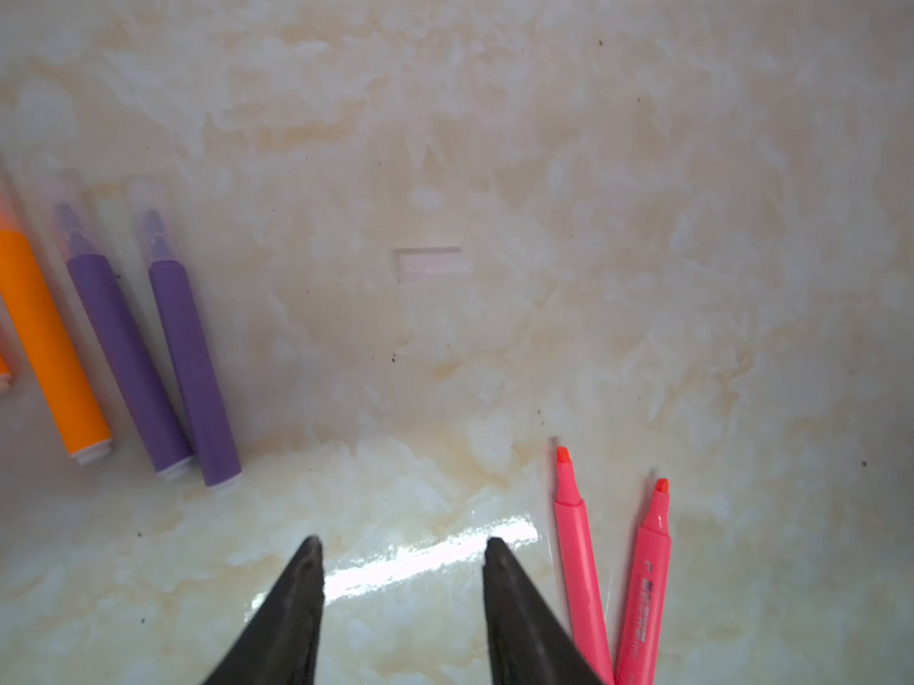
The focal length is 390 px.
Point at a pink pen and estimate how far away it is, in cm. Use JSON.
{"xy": [651, 544], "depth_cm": 20.2}
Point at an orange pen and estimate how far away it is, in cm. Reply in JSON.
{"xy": [50, 351], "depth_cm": 16.1}
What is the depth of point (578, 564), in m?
0.193
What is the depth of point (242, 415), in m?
0.183
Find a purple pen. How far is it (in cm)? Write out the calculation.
Pixel: (188, 348)
Endpoints: (142, 177), (224, 482)
Apparent size = sqrt((224 - 142)^2 + (482 - 177)^2) = 316 px
Physical size ≈ 13.8 cm
Depth = focal length * physical size / apparent size = 390 * 13.8 / 316 = 17.0 cm
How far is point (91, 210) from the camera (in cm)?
17.9
